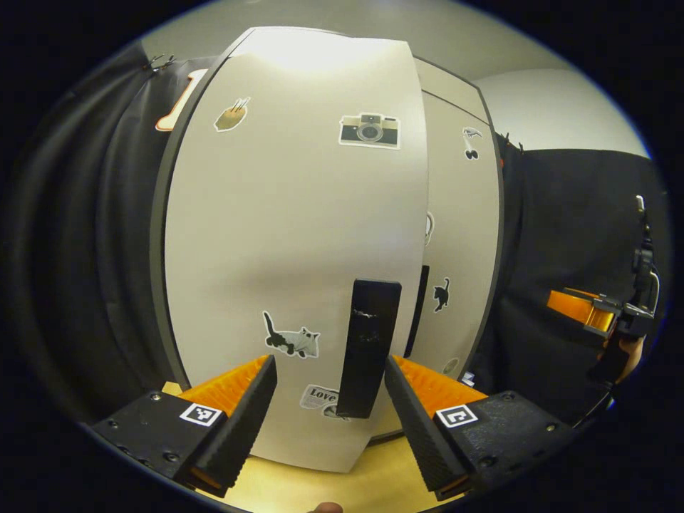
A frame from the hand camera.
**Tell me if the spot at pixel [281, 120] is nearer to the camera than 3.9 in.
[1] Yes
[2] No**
2

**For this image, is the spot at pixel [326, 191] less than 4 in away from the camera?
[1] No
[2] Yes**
1

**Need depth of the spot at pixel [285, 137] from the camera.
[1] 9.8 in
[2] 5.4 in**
2

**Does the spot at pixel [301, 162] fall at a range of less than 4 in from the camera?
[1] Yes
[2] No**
2

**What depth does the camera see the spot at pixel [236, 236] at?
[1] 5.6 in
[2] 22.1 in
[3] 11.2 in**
1

